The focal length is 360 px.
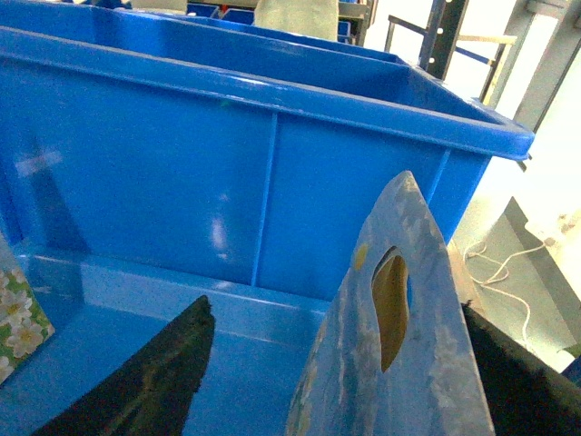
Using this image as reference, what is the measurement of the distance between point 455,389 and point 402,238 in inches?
2.14

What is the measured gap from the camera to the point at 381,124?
196 mm

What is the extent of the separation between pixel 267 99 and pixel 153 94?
0.064 metres

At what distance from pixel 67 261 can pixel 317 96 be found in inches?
8.52

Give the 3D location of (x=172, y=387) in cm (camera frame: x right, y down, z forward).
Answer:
(-2.6, 3.3, 7.4)

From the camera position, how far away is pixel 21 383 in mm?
216

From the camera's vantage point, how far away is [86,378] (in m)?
0.222

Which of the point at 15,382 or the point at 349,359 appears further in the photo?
the point at 15,382

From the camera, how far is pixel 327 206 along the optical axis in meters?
0.225

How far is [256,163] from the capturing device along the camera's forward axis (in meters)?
0.215

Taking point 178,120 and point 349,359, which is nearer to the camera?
point 349,359

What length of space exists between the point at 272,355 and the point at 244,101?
0.171 metres

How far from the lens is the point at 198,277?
0.269 m

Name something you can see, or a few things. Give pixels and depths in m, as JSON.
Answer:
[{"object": "washed-out blue bag", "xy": [399, 364], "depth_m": 0.087}]

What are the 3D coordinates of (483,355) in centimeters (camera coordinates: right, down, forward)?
(4.1, 2.9, 8.1)

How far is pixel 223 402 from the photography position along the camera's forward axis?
8.82 inches

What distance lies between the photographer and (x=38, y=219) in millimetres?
257

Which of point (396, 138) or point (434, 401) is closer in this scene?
point (434, 401)
